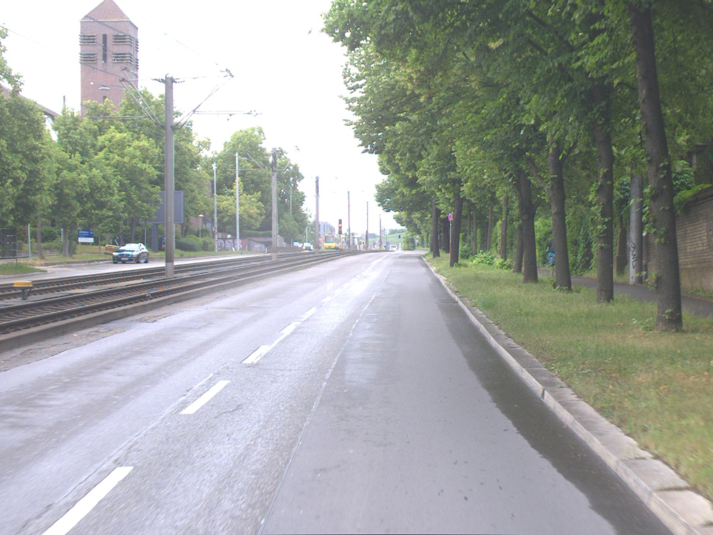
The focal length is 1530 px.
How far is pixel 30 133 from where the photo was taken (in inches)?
2920

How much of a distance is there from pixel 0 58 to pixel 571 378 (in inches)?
2421

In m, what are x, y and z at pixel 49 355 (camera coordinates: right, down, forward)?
(-3.85, 1.09, 19.22)

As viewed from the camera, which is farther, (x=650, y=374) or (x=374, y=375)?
(x=374, y=375)

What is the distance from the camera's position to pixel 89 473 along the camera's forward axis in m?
9.99

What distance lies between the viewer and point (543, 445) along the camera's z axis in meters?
11.2

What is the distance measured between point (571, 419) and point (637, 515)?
437cm

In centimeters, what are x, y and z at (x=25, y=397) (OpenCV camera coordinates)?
(-309, 121, 1429)

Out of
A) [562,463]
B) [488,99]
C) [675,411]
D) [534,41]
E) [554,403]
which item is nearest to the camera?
[562,463]

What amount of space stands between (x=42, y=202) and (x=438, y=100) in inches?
1677

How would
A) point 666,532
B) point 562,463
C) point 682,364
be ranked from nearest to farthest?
point 666,532 < point 562,463 < point 682,364

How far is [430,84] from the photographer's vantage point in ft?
128

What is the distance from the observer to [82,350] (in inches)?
794

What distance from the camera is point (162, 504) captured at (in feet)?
28.5

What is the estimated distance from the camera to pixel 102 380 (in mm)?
16023

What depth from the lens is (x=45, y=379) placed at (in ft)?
52.3

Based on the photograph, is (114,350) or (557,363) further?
(114,350)

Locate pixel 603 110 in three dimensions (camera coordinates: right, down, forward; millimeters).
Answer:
(4675, -2946, 28845)

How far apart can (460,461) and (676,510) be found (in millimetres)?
2620

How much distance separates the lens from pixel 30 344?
19916 millimetres

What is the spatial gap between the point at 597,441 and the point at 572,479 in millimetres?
1522

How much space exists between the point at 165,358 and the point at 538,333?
18.6 ft

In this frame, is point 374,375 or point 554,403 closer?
point 554,403
